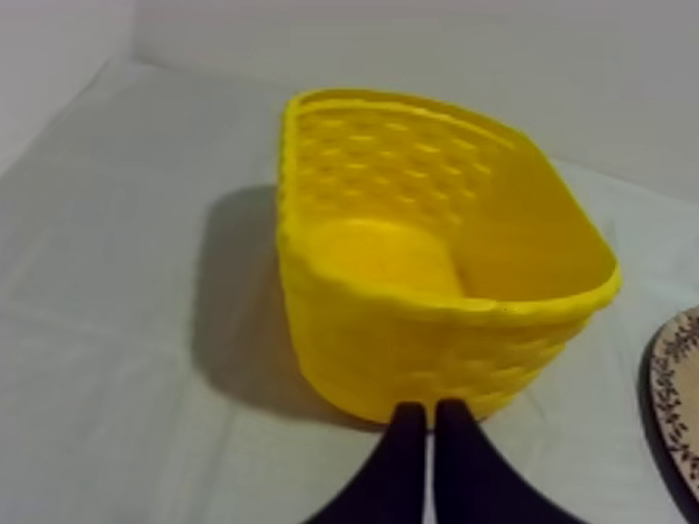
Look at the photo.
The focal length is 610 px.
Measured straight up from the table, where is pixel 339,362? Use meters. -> 0.051m.
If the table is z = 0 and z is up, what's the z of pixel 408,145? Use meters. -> 0.074m.
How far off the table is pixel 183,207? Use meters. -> 0.000m.
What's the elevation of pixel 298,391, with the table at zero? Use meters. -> 0.000m.
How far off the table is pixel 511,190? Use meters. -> 0.075m.
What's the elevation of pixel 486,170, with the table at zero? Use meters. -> 0.073m.
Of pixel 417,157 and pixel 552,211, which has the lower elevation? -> Pixel 417,157.
